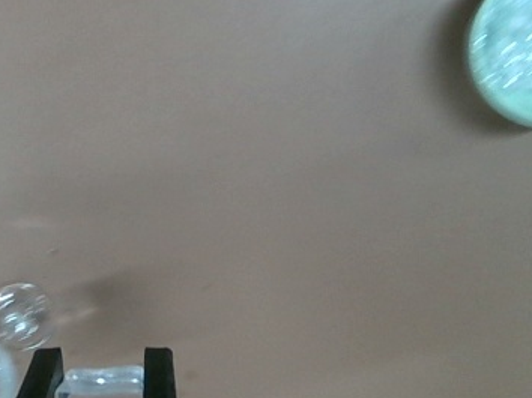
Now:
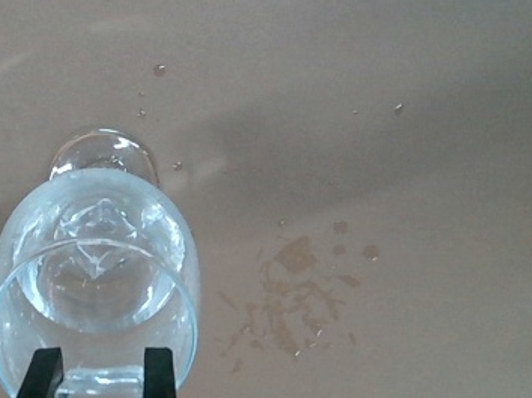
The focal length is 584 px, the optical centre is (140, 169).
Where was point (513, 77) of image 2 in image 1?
[286, 267]
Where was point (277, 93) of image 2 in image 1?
[128, 269]
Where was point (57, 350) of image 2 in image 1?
on the gripper
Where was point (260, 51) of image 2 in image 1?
[117, 243]
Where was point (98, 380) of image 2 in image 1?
moved
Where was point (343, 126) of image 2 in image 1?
[172, 292]
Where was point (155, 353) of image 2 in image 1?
on the gripper
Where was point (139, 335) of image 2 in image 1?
out of view
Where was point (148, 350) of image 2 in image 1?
on the gripper
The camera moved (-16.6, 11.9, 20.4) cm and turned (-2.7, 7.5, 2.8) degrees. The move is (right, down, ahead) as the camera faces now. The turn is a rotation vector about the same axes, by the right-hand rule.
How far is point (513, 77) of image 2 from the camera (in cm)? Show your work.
Match in image 1: (286, 267)
Lens distortion: small
Without the rotation = (286, 267) rotated by (2.7, -7.5, -2.8) degrees = (210, 232)
Shift in x = 210 - 513 = -303 px
Pixels from centre = 210 - 140 = 70 px
Depth = (focal length * move right - pixels from centre * move ahead) / shift = (584 * (-16.6) - 70 * 20.4) / (-303) = (-9694.4 - 1428) / (-303) = -11122.4 / (-303) = 36.7 cm
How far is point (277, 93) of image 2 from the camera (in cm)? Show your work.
Match in image 1: (128, 269)
Lens distortion: small
Without the rotation = (128, 269) rotated by (2.7, -7.5, -2.8) degrees = (56, 244)
Shift in x = 56 - 277 = -221 px
Pixels from centre = 56 - 140 = -84 px
Depth = (focal length * move right - pixels from centre * move ahead) / shift = (584 * (-16.6) - (-84) * 20.4) / (-221) = (-9694.4 - (-1713.6)) / (-221) = -7980.8 / (-221) = 36.1 cm
